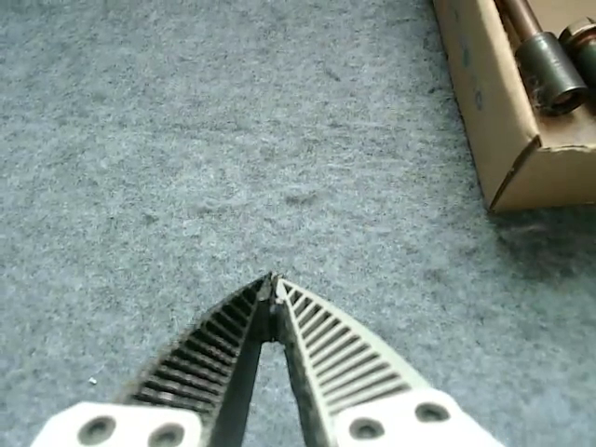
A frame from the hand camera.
Operator: Okay, how far behind the spot at (198,409) does the spot at (295,326) sit?
Robot: About 2.0 centimetres.
Operator: Distance of the spot at (345,285) from camera < 20 centimetres?
Robot: Yes.
Operator: Camera-to-spot at (141,309) range?
Robot: About 18.0 centimetres.
Operator: I need to know if the spot at (263,355) is closer than 30 centimetres to the camera.
Robot: Yes.
Operator: How much is the distance from the spot at (335,225) to the spot at (82,229)?
Robot: About 12.1 centimetres.
Operator: Under 40 centimetres from the camera, the spot at (82,229)?
Robot: Yes.
